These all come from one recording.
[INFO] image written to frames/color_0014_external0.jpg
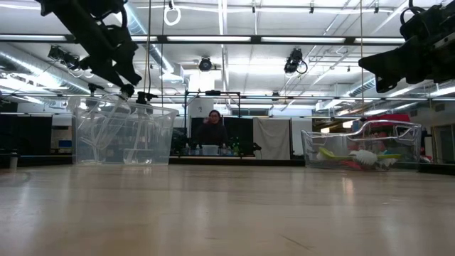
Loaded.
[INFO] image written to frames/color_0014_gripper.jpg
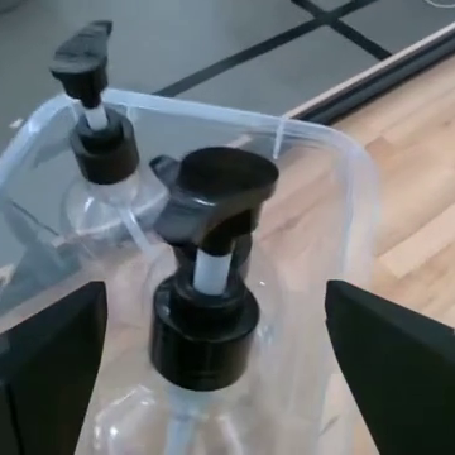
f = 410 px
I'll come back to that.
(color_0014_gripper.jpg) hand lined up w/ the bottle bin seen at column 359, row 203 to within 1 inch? no
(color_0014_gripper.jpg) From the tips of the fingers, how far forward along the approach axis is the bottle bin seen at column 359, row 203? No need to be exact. 3 inches
